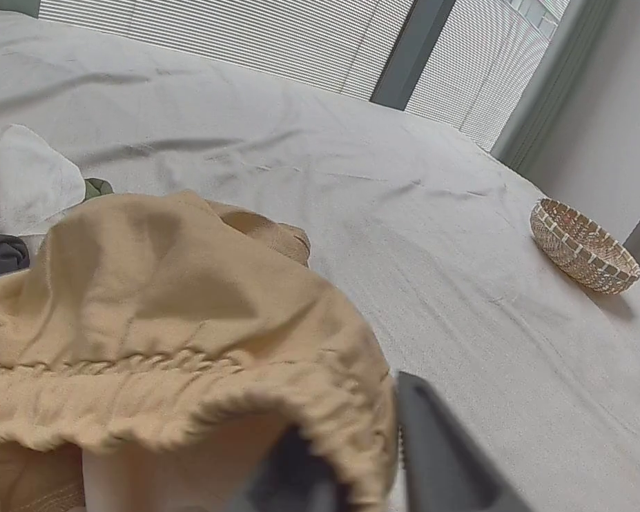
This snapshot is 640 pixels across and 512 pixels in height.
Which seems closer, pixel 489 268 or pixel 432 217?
pixel 489 268

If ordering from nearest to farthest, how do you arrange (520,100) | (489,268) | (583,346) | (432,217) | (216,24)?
(583,346) → (489,268) → (432,217) → (216,24) → (520,100)

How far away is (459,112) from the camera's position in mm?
1637

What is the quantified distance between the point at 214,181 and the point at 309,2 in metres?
1.050

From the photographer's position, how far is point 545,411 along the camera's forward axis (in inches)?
12.99

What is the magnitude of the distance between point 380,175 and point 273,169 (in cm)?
23.5

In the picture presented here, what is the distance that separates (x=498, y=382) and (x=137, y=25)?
129.3 centimetres

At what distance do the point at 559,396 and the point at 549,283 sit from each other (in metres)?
0.270

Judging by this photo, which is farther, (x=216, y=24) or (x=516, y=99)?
(x=516, y=99)

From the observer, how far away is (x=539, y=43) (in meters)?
1.496

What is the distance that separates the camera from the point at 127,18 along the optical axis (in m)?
0.909

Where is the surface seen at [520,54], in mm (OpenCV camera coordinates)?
(1048, -1041, 1500)

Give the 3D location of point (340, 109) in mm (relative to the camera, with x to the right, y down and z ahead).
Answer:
(54, -435, 1006)

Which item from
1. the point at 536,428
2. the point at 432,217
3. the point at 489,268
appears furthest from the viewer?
the point at 432,217

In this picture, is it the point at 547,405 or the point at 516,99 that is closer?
the point at 547,405

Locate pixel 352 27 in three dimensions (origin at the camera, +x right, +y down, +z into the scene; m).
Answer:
(0.112, -0.895, 1.227)

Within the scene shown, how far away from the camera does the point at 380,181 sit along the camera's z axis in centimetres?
64.0

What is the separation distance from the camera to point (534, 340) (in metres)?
0.420

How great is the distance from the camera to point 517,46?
1.459 m

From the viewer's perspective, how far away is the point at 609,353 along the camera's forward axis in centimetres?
43.9

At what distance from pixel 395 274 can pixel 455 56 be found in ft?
4.698

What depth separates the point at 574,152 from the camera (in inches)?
67.11

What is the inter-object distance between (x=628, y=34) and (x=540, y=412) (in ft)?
7.346
